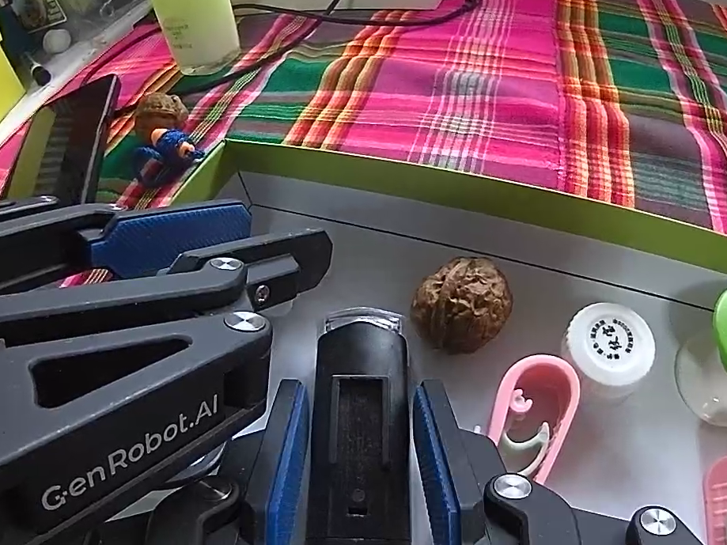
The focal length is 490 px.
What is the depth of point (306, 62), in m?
0.270
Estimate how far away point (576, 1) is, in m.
0.295
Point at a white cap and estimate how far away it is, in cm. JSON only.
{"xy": [608, 349], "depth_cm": 11.7}
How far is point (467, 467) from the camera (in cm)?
8.3
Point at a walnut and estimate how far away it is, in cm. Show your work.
Position in the image: (462, 315)
Endpoints: (422, 336), (503, 274)
Apparent span = sqrt((503 - 422)**2 + (336 - 274)**2) = 102 px
True span ~ 2.9 cm
Depth = focal length * true span / apparent span = 490 * 2.9 / 102 = 13.9 cm
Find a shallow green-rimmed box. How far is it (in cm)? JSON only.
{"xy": [517, 206], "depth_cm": 14.2}
